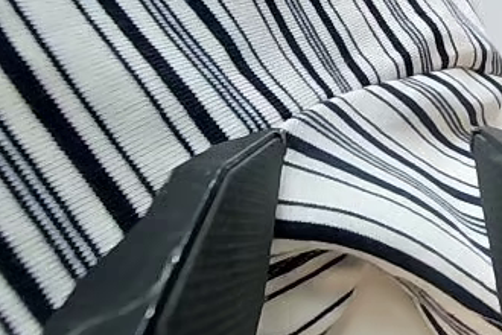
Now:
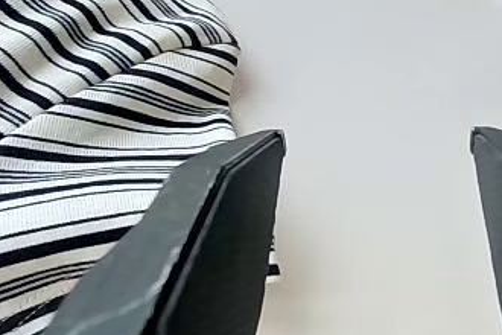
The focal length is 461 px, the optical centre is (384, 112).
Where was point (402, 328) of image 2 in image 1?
out of view
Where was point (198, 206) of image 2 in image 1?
on the gripper
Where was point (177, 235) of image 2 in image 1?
on the gripper
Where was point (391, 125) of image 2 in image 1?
out of view
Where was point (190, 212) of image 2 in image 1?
on the gripper
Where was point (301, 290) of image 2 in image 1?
out of view
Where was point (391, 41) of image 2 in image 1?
out of view
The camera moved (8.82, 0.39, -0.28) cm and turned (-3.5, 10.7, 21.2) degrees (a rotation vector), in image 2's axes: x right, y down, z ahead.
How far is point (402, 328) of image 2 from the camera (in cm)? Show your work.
Same point in image 1: out of view, so can't triangulate
Estimated depth ≈ 21.1 cm
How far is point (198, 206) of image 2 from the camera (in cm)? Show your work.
Same point in image 1: it moves with the camera, so can't triangulate
Estimated depth ≈ 6.7 cm
